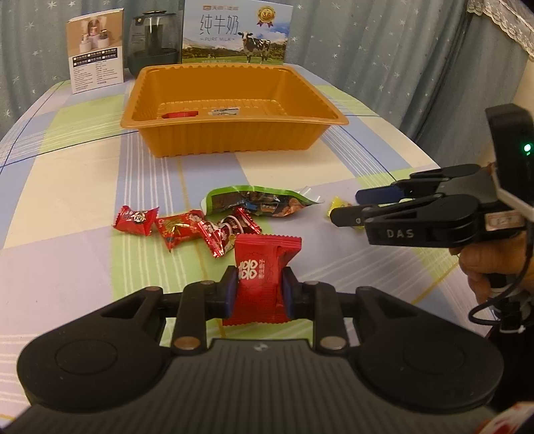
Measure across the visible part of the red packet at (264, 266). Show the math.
True span: about 5.7 cm
Edge pixels: (256, 323), (269, 234)
Span in the image = sqrt((269 - 256)^2 + (323 - 234)^2) = 90 px
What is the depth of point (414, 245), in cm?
14.7
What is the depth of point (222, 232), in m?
0.20
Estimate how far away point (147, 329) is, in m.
0.07
